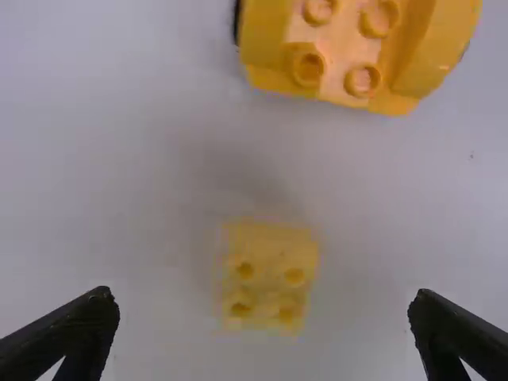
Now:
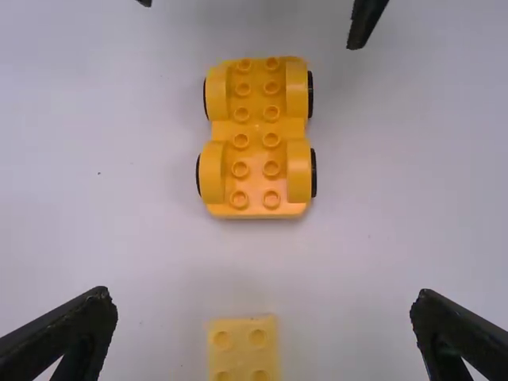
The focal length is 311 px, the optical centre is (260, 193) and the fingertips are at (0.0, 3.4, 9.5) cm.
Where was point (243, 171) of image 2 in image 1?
[325, 8]
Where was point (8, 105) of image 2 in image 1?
out of view
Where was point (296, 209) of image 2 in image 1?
[399, 106]
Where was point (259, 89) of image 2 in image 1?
out of view
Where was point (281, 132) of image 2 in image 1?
out of view
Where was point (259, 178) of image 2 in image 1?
[351, 33]
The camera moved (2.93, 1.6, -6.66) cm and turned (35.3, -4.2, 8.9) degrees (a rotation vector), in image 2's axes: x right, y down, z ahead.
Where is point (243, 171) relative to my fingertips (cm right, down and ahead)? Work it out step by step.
Match in image 1: (325, 8)
Lens distortion: small
Without the rotation = (325, 8) rotated by (-35.3, 4.2, -8.9) degrees = (327, 208)
Parallax in x = 327 − 243 = 84 px
Pixels from centre = 327 − 260 = 67 px
Depth = (focal length × move right − pixels from centre × move ahead) / parallax = (311 × 2.93 − 67 × (-6.66)) / 84 = (911.23 − (-446.22)) / 84 = 1357.45 / 84 = 16.2 cm
Right of the camera = (x − centre x) × depth / focal length = (243 − 260) × 16.2 / 311 = -0.9 cm
Down from the camera = (y − centre y) × depth / focal length = (171 − 193) × 16.2 / 311 = -1.1 cm
From the fingertips = (right, down, depth) − fingertips = (-0.9, -1.1, 16.2) − (0.0, 3.4, 9.5) = (-0.9, -4.5, 6.7) cm
If I closed now, would that point be between the fingertips? no
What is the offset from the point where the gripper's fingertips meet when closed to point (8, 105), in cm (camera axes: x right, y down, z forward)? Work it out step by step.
Match in image 1: out of view, so can't triangulate
Depth by eye ≈ 21.4 cm
Right of the camera ≈ -17.6 cm
Down from the camera ≈ -6.1 cm
From the fingertips = (right, down, depth) − fingertips = (-17.6, -6.1, 21.4) − (0.0, 3.4, 9.5) = (-17.6, -9.5, 11.9) cm
If I closed now, would that point be between the fingertips? no
